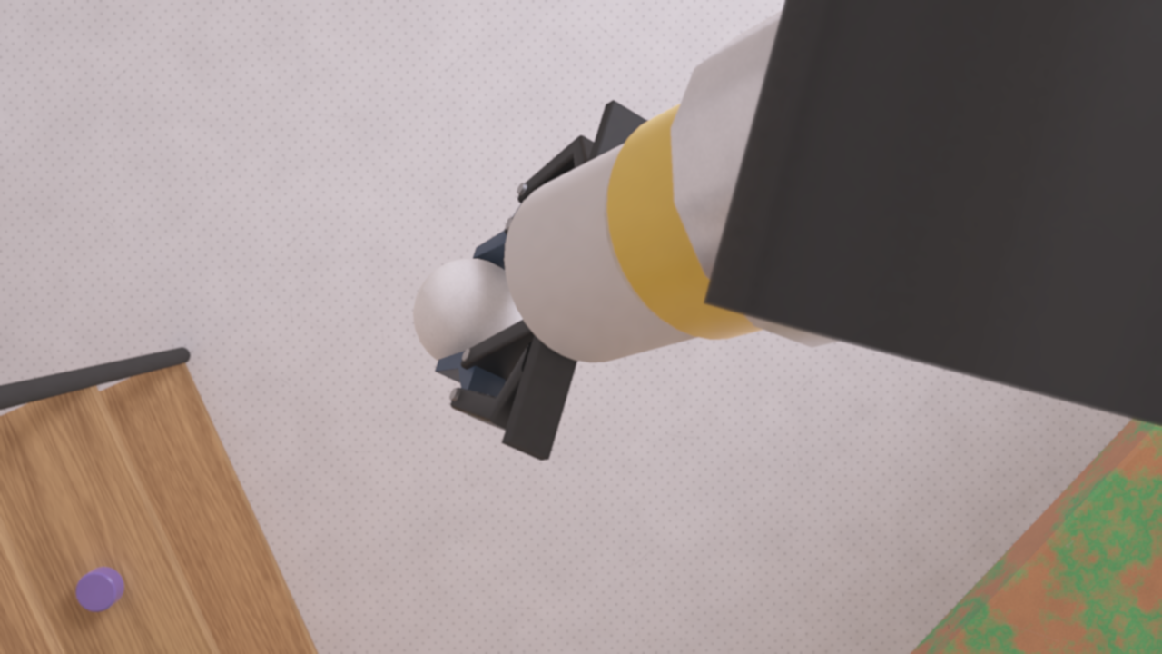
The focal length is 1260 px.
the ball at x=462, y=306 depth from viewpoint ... 459 mm
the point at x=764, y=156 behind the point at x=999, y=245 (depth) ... 38 mm
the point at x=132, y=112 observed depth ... 1375 mm
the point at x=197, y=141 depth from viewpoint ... 1376 mm
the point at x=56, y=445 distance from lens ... 1122 mm
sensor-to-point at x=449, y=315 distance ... 460 mm
